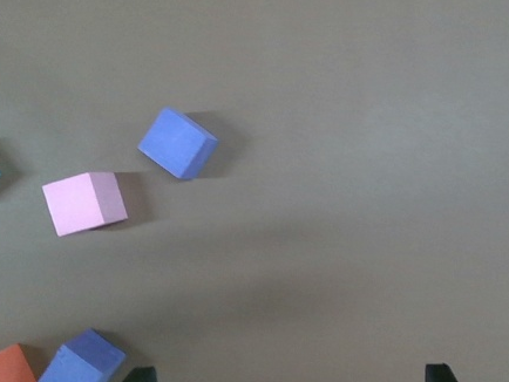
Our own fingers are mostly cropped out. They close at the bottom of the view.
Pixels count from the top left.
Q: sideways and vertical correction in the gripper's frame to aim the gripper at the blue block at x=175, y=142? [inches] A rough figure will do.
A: left by 6in, then up by 4in
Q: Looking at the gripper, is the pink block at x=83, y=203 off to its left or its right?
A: left
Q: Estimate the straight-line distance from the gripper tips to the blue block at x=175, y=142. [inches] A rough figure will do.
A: about 16in
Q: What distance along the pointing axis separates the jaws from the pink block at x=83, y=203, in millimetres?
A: about 362mm
